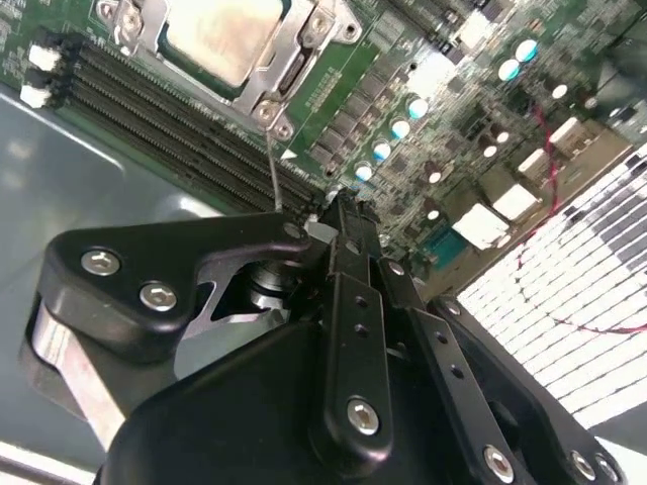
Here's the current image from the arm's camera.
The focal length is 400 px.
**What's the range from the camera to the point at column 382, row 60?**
6.9 inches

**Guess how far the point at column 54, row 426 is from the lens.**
4.5 inches

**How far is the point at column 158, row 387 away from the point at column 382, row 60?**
6.3 inches

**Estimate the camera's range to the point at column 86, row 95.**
7.8 inches

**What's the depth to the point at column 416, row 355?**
3.5 inches

